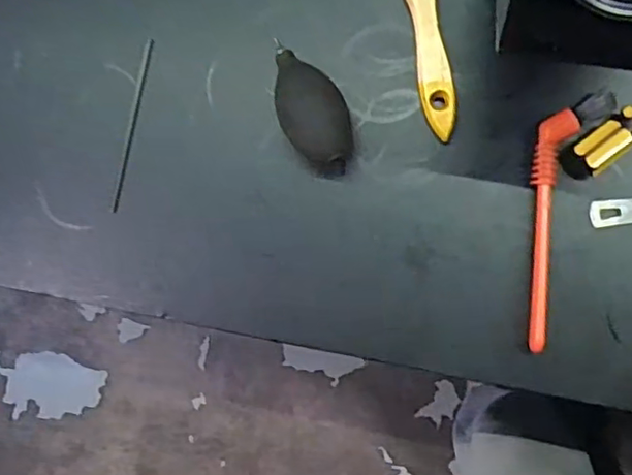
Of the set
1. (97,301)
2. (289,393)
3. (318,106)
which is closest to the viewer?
(318,106)

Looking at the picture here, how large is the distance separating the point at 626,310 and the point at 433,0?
0.738 feet

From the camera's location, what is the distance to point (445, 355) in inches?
15.36

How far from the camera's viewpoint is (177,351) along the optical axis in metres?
1.42

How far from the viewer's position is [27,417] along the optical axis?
58.01 inches

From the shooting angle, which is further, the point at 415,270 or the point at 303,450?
the point at 303,450

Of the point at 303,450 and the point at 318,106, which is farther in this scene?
the point at 303,450

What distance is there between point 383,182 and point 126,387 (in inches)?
48.57

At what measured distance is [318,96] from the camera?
0.38 meters

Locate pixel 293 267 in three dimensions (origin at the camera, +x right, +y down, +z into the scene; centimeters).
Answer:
(-1.5, 2.0, 41.2)

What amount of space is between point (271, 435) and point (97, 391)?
1.443 ft

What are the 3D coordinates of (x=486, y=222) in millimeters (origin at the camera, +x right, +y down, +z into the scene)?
(107, -9, 391)

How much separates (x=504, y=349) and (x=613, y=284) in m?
0.08

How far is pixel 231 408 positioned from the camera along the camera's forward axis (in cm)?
140.1

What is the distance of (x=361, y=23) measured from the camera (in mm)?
406

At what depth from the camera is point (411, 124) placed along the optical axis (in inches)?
15.67

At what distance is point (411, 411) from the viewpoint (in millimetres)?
1304

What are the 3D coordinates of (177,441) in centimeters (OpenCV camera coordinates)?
(-30.9, 45.4, 138.6)

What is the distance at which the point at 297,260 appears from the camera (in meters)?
0.41

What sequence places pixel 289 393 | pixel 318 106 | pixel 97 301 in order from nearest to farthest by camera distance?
pixel 318 106 < pixel 97 301 < pixel 289 393

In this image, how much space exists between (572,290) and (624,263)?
0.04 m

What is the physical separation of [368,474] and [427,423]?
0.17m

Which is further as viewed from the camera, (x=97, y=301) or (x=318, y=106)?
(x=97, y=301)
